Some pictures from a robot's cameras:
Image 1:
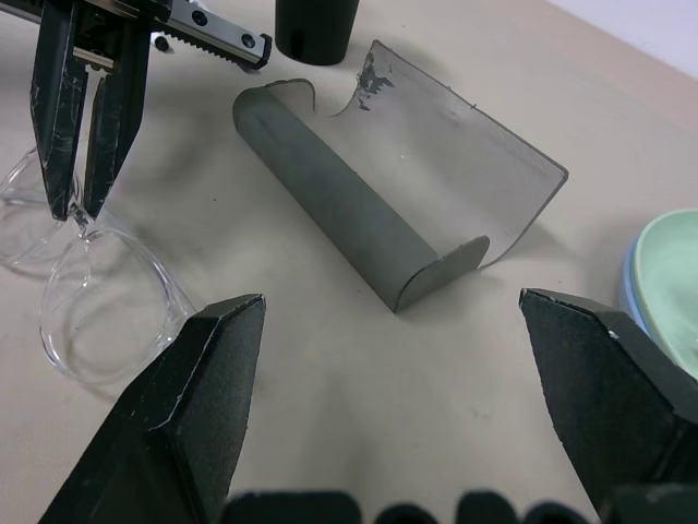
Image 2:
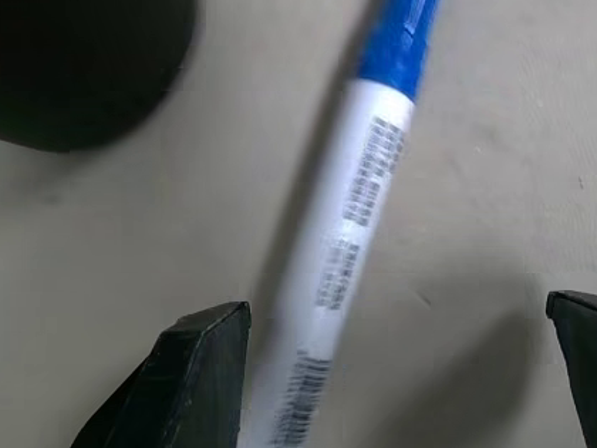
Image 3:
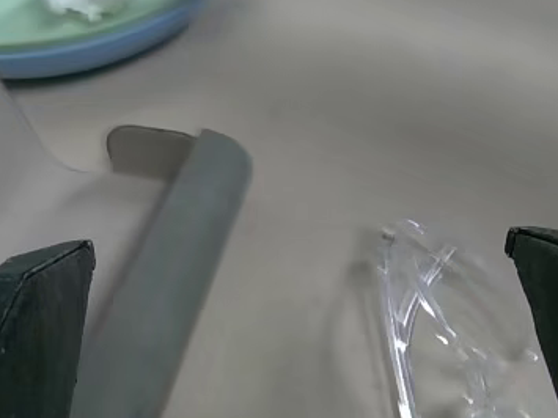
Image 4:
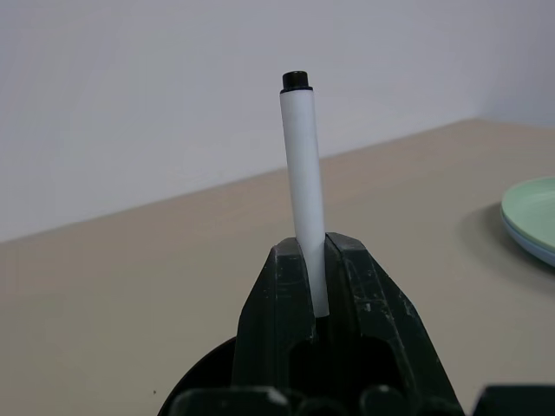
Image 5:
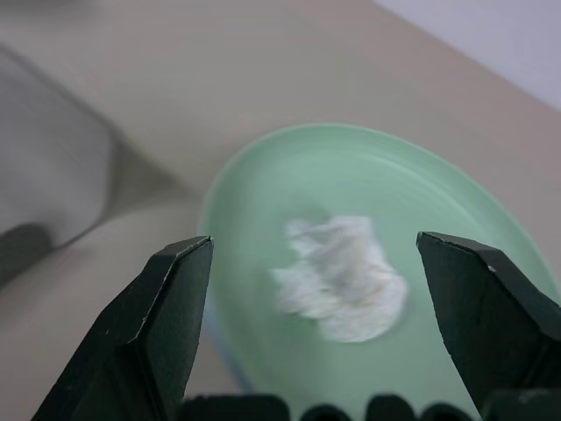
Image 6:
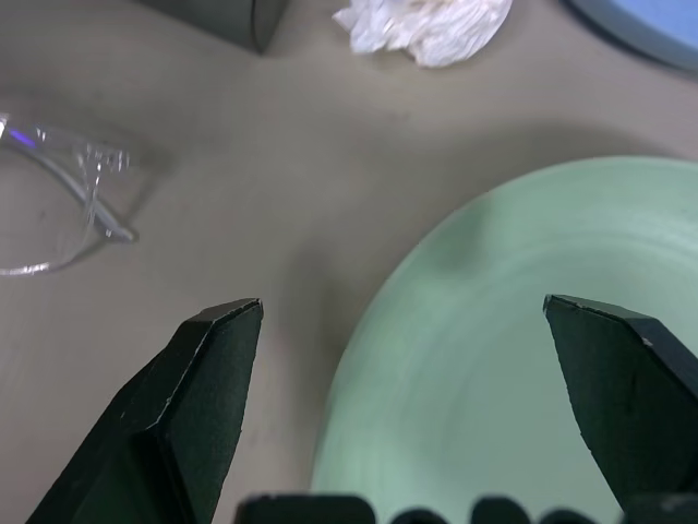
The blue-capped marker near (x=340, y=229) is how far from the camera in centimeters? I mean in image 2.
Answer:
10.8 centimeters
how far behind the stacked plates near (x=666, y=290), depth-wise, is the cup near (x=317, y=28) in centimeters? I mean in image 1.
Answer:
6.4 centimeters
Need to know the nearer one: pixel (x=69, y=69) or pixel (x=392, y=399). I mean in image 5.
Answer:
Pixel (x=392, y=399)
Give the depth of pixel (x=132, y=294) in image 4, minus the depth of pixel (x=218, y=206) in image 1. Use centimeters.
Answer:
14.3 centimeters
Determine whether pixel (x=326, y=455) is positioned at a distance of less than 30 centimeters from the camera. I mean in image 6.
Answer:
Yes
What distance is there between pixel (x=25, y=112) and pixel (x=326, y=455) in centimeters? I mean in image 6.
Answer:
14.5 centimeters
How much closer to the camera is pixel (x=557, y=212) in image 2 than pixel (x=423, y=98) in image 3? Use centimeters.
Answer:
15.9 centimeters
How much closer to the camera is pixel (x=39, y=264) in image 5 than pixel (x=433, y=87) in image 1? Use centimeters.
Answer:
7.0 centimeters
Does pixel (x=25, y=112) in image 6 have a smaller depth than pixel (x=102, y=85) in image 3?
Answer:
Yes
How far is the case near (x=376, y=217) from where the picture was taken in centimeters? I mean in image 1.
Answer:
18.2 centimeters
